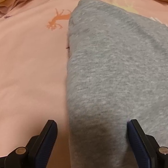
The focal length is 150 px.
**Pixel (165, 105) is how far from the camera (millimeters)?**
136mm

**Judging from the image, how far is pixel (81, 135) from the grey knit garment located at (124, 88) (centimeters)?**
5.6cm

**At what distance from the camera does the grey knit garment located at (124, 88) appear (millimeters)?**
128mm

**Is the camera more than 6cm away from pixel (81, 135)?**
yes

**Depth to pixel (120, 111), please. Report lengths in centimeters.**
11.7cm

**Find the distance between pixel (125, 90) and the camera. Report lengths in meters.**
0.127m

